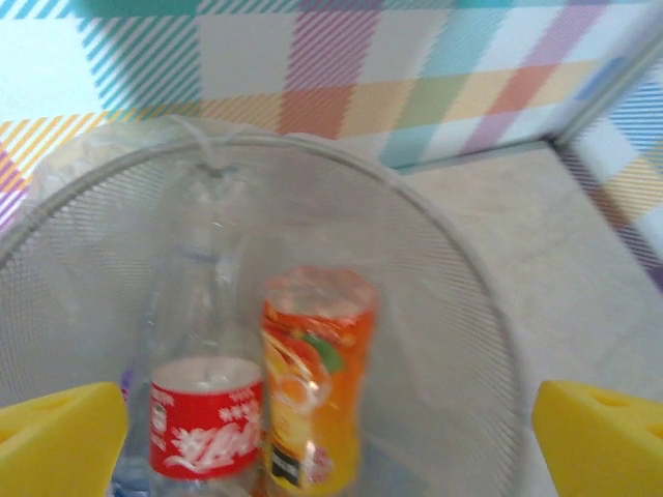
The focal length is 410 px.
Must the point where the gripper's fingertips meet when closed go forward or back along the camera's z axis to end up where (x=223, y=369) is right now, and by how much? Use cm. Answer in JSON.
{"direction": "forward", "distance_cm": 12.8}

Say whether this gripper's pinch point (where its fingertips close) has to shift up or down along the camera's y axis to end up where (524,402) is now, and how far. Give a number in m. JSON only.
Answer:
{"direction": "down", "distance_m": 0.040}

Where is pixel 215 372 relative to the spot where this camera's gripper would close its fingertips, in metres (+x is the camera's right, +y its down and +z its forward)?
(-0.060, 0.031, 0.125)

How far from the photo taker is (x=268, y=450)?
24.2 centimetres

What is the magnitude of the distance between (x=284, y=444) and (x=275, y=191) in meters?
0.15

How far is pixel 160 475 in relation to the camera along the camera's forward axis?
20.2 centimetres

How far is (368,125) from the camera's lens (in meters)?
0.54

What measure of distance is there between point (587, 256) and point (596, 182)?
0.21 m

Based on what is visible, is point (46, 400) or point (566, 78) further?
point (566, 78)

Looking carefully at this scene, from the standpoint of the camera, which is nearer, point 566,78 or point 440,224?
point 440,224

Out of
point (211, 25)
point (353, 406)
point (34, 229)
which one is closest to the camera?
point (34, 229)

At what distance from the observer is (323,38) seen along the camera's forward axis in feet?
1.29

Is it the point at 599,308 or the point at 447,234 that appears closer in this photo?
the point at 447,234

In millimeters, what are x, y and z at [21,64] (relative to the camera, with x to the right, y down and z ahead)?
(-230, -140, 305)

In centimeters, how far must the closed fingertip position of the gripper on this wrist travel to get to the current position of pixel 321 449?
15.5

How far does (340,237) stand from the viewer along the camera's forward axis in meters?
0.26

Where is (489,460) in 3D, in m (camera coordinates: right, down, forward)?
(0.080, 0.103, 0.197)

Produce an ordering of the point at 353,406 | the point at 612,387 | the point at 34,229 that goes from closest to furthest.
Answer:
1. the point at 34,229
2. the point at 353,406
3. the point at 612,387

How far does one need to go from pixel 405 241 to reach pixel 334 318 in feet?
0.25

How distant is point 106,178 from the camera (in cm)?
21.2

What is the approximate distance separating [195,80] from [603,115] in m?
0.73

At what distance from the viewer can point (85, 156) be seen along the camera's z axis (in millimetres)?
210

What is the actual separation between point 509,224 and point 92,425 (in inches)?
26.07

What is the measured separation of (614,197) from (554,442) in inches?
32.91

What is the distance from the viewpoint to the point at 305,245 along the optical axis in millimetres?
273

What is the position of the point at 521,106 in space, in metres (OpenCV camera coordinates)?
(0.319, -0.234, 0.656)

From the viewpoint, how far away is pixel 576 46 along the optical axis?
573 millimetres
